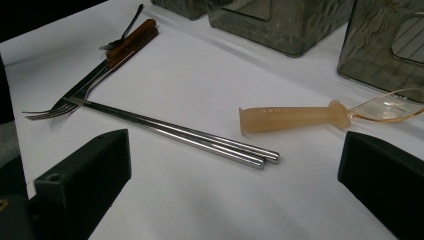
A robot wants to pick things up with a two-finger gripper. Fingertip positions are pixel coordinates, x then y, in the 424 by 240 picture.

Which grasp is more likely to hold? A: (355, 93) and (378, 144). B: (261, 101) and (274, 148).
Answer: B

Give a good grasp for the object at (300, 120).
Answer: [[297, 103], [306, 138]]

